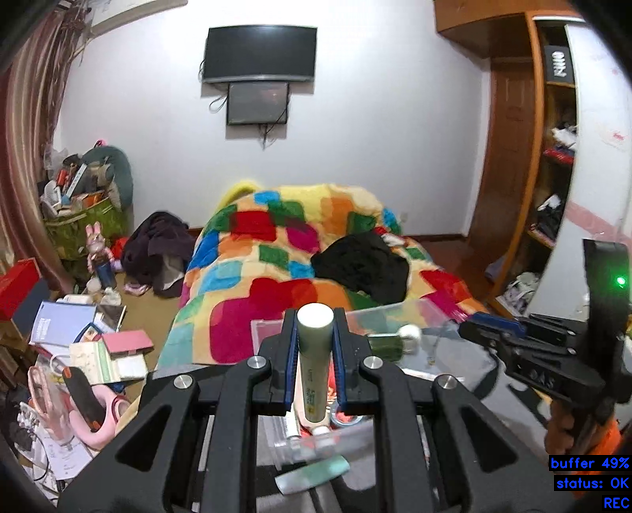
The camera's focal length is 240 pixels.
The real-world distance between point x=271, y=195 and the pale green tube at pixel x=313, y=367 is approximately 85.1 centimetres.
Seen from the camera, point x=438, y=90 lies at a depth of 151.5 centimetres.
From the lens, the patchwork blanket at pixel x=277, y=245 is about 77.8 centimetres away.
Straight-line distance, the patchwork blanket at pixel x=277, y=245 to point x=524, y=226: 136.2 centimetres.
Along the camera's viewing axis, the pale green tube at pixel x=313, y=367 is 11.4 centimetres out.
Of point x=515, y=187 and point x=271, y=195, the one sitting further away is point x=515, y=187.
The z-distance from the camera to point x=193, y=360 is 37.3 centimetres.
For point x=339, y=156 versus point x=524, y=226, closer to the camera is point x=524, y=226.
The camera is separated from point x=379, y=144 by 168.5 centimetres.
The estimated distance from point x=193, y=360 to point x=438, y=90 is 232.7 centimetres.
